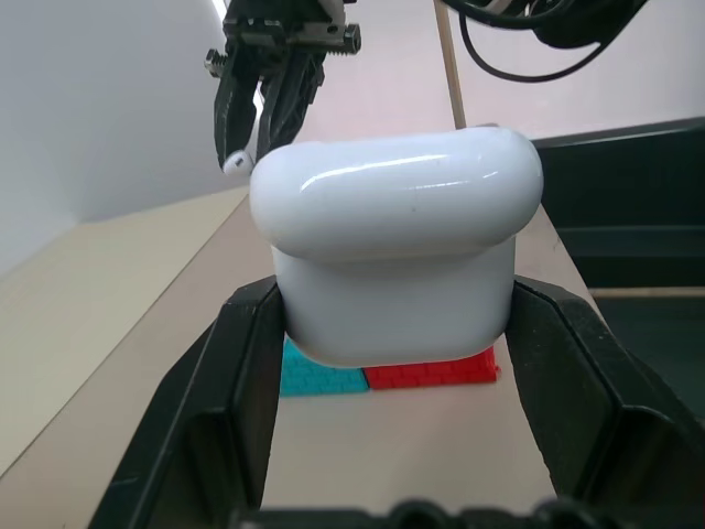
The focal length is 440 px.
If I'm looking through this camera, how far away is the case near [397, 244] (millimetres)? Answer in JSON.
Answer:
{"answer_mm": 74}
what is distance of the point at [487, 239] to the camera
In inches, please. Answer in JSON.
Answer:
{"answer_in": 2.9}
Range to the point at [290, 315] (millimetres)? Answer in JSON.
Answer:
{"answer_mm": 90}
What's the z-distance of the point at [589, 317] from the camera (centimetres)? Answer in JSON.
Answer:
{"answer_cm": 7.1}
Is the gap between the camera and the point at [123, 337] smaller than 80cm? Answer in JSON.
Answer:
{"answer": true}
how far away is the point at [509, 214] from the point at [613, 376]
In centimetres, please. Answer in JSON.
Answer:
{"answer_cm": 2.9}
